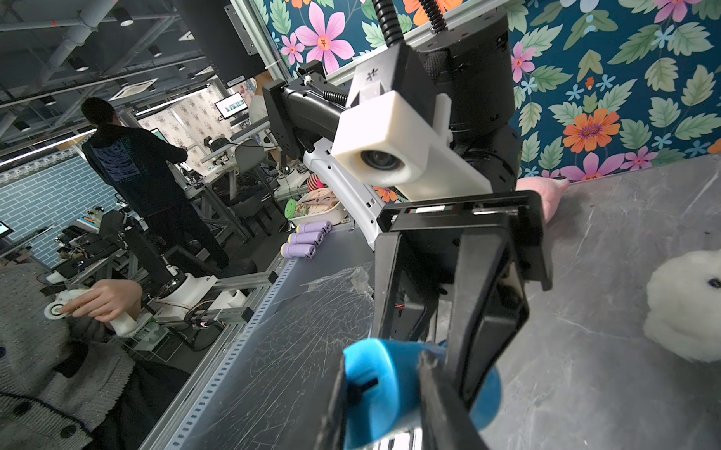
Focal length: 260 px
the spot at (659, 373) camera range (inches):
11.1
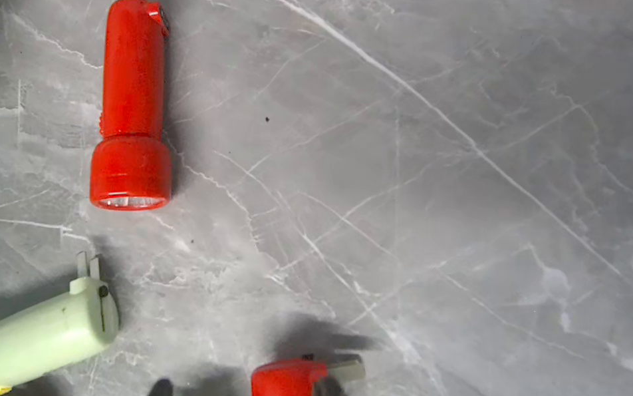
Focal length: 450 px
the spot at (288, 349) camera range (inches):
9.7
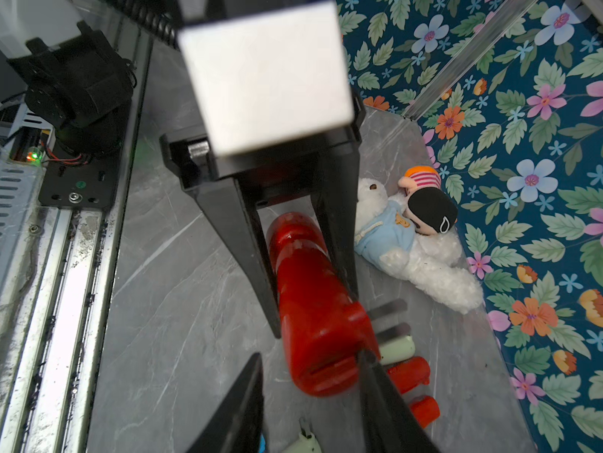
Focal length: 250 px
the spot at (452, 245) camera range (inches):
19.3
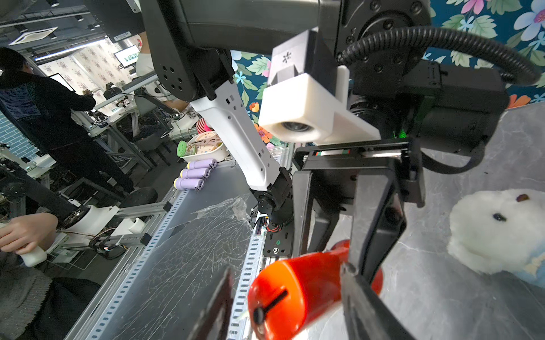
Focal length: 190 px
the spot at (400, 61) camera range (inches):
5.2
